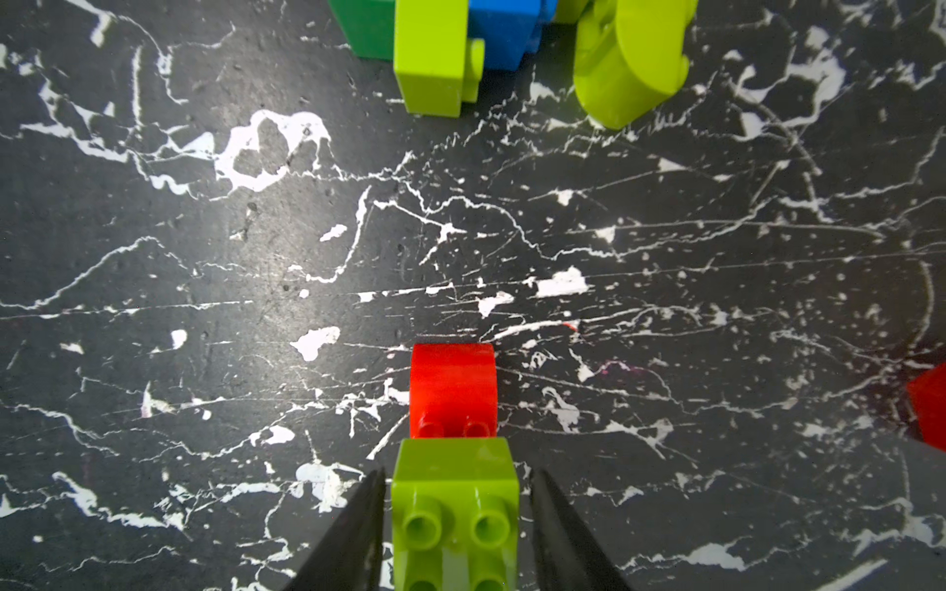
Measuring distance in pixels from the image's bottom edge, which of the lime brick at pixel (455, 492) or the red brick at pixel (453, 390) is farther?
The red brick
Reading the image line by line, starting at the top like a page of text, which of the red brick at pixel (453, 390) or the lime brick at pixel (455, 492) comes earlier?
The red brick
